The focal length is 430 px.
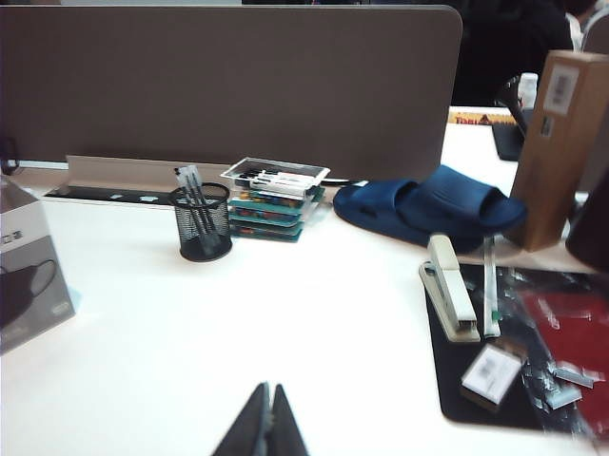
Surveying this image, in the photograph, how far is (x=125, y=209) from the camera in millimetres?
835

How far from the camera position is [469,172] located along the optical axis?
0.99 meters

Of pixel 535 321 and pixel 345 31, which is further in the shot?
pixel 345 31

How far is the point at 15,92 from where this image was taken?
92.4 cm

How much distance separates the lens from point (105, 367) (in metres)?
0.49

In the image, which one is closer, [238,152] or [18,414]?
[18,414]

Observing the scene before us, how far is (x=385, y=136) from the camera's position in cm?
83.5

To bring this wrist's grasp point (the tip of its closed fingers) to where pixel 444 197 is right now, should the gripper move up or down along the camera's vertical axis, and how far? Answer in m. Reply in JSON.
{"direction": "up", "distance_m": 0.082}

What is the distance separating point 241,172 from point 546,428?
1.946 feet

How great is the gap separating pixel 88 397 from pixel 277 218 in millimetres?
383

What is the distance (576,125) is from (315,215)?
1.410 feet

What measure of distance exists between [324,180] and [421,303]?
1.325 feet

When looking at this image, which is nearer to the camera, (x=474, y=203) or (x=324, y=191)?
(x=474, y=203)

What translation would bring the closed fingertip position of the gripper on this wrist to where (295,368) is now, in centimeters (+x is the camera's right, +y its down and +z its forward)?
(-0.7, 12.2, 39.0)

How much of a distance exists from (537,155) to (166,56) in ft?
2.21

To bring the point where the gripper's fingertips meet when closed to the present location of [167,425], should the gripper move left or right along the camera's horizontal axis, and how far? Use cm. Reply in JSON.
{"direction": "left", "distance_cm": 13.0}

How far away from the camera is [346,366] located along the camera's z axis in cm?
48.7

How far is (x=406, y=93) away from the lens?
31.03 inches

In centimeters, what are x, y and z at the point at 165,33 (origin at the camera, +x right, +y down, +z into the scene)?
(-26.9, -35.9, 80.8)

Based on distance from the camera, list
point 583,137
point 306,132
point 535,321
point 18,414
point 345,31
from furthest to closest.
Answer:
point 306,132 → point 345,31 → point 583,137 → point 535,321 → point 18,414

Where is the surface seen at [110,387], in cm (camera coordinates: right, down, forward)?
(-21.3, 17.2, 46.5)

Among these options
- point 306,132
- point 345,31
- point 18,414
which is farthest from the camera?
point 306,132

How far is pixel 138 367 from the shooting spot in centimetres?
48.9

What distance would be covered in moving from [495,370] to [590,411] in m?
0.09

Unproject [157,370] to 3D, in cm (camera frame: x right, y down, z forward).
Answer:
(-17.1, 16.1, 48.6)

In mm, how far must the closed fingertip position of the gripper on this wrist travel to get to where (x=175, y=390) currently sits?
412

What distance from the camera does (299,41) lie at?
0.78m
